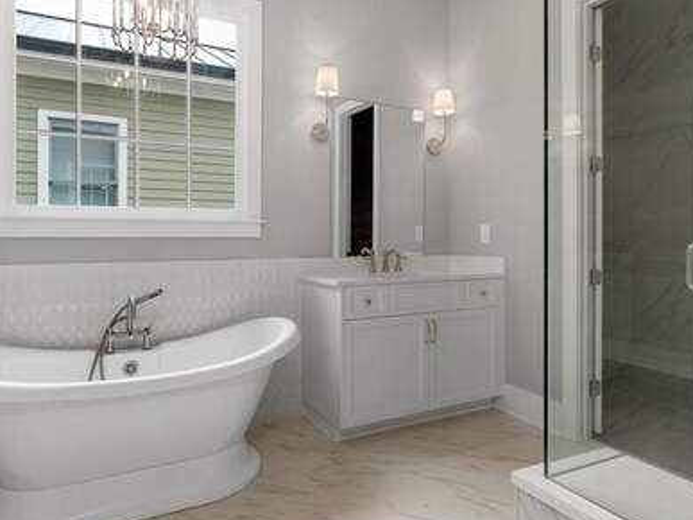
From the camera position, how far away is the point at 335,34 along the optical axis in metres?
3.18

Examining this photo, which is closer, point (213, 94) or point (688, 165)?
point (688, 165)

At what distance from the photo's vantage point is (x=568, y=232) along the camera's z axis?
1.30m

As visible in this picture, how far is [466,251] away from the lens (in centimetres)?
350

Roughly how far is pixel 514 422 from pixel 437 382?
20.2 inches

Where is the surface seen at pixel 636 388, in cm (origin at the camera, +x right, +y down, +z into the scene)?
(87, 38, 158)

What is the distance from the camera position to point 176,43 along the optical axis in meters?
2.13

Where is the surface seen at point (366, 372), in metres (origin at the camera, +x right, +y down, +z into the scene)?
(0.10, 0.58, 2.76)

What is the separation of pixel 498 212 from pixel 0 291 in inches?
107

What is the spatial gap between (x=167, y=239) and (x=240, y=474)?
124cm

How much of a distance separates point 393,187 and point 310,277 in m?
0.84

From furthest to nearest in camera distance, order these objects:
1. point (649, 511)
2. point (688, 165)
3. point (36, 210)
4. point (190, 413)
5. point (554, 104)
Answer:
point (36, 210), point (190, 413), point (688, 165), point (554, 104), point (649, 511)

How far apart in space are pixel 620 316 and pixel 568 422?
0.48m

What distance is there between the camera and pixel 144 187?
9.12 ft

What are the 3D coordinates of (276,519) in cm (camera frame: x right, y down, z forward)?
(-26, 97, 200)

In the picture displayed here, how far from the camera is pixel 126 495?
2013mm

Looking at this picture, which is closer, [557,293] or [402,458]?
[557,293]

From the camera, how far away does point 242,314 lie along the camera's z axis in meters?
2.94

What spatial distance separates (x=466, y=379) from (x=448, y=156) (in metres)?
1.51

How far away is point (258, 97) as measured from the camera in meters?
2.92

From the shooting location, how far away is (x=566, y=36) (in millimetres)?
1294

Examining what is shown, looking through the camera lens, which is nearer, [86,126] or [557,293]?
[557,293]

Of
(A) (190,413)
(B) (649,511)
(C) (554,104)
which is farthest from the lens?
(A) (190,413)
